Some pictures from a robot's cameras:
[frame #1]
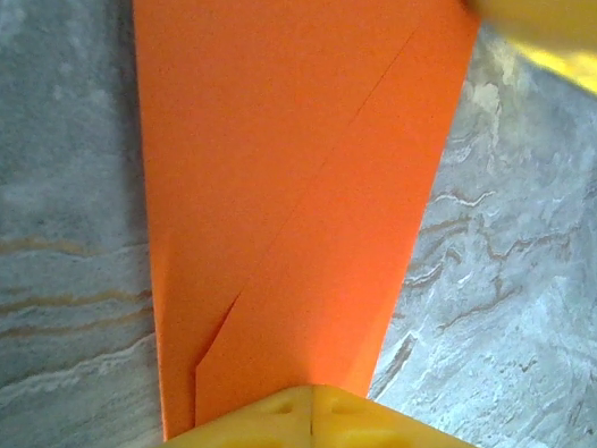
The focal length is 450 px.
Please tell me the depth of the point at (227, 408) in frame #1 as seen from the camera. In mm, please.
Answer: Its depth is about 76 millimeters.
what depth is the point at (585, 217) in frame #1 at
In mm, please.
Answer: Around 175 millimeters.
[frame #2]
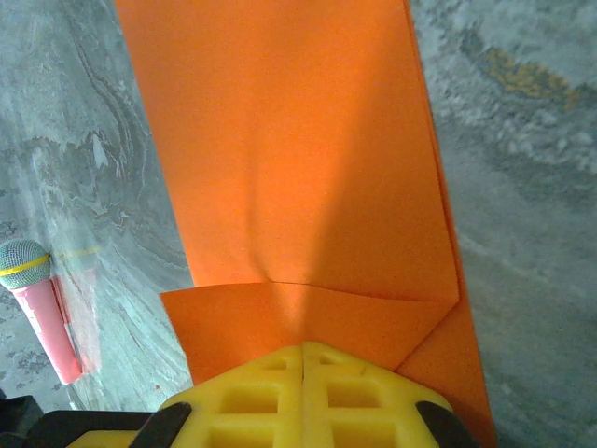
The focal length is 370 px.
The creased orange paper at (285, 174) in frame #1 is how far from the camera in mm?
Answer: The creased orange paper at (285, 174) in frame #1 sits about 75 millimeters away.
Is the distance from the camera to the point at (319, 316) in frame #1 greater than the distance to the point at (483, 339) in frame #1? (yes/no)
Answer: No
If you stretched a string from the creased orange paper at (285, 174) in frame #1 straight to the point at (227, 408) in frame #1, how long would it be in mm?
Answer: It comes to 41 millimeters.
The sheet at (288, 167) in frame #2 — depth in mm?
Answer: I'd say 85 millimeters.
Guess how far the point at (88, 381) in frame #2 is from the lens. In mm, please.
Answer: Roughly 416 millimeters.
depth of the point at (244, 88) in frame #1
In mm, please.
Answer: Roughly 67 millimeters.
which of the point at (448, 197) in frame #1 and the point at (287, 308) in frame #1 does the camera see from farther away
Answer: the point at (448, 197) in frame #1
